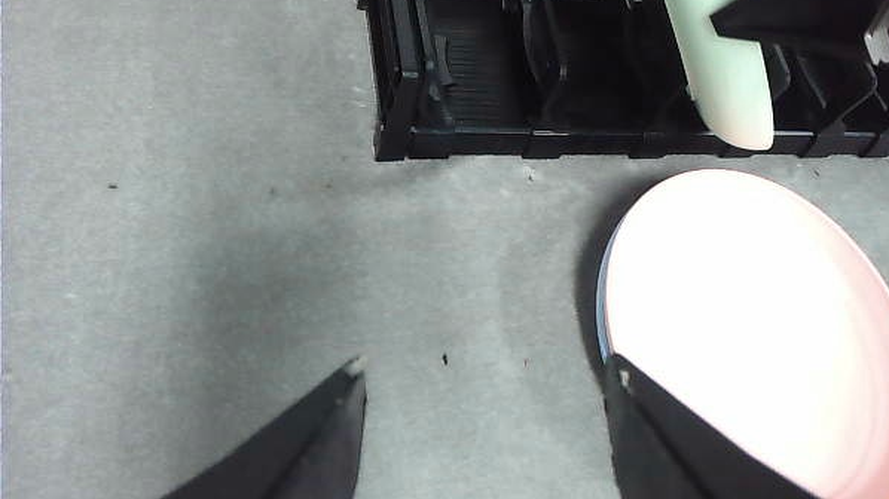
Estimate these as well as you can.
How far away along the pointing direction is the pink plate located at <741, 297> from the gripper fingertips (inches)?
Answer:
10.1 in
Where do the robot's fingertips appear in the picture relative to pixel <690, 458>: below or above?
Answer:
above
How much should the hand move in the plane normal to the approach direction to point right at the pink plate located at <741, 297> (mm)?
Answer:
right: 150 mm, then down: 116 mm
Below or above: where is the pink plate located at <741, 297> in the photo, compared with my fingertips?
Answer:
above
